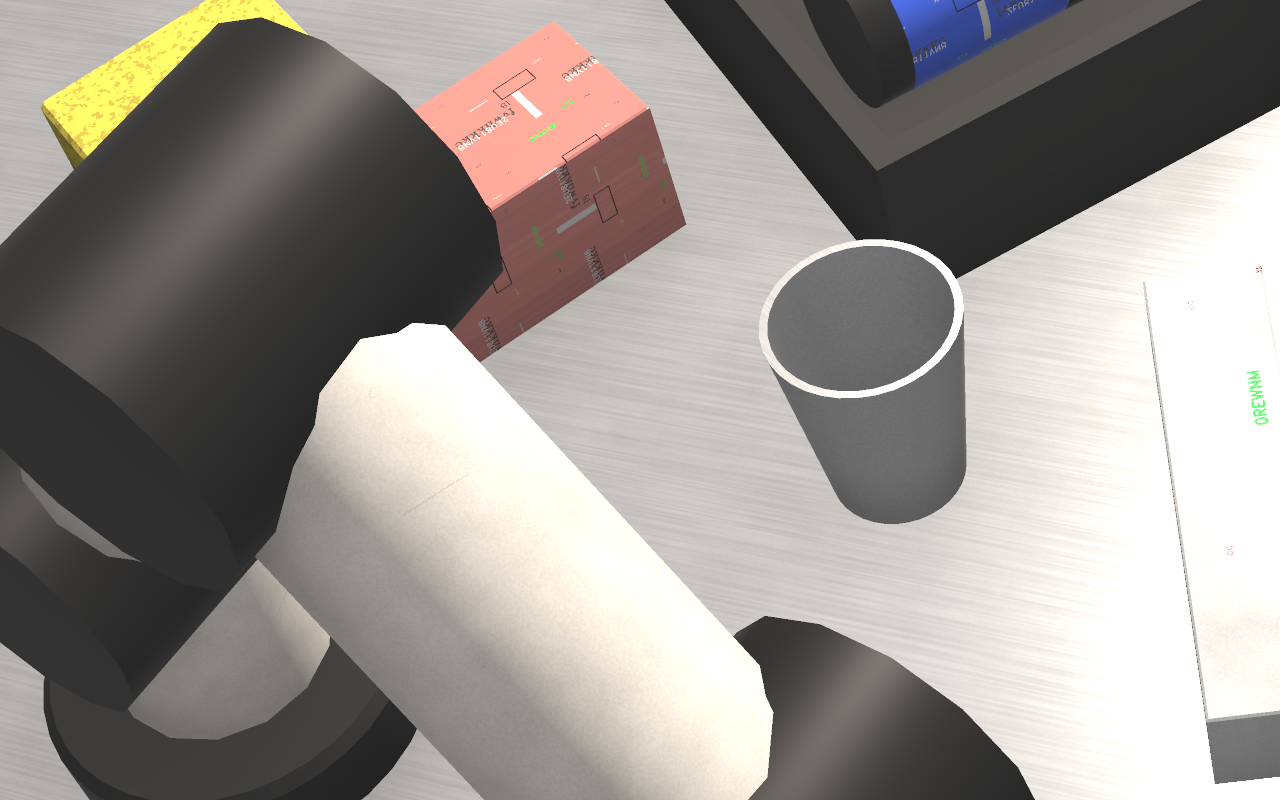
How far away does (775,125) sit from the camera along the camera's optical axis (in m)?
1.144

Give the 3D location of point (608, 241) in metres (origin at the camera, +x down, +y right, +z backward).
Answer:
(-0.062, -0.012, -1.117)

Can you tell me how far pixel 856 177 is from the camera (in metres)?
1.062

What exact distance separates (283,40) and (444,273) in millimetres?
74

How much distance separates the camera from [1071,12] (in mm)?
1160

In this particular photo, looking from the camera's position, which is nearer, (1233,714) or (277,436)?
(277,436)

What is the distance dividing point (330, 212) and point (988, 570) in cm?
35.4

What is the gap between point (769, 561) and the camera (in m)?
1.025

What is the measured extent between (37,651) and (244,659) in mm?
69

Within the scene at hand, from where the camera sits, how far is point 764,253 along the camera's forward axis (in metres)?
1.119

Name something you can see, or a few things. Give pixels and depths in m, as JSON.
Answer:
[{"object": "box", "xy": [1226, 499], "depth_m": 0.950}]

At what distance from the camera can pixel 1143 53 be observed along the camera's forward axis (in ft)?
3.451

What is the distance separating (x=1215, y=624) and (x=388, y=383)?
1.046ft

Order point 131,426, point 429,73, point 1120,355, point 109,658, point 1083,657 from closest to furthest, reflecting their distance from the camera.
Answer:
point 131,426
point 109,658
point 1083,657
point 1120,355
point 429,73

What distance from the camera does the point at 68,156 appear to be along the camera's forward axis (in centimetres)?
122.5

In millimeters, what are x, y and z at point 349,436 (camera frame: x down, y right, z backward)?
(9, -75, -733)

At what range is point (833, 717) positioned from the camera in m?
0.759

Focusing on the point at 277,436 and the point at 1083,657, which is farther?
the point at 1083,657
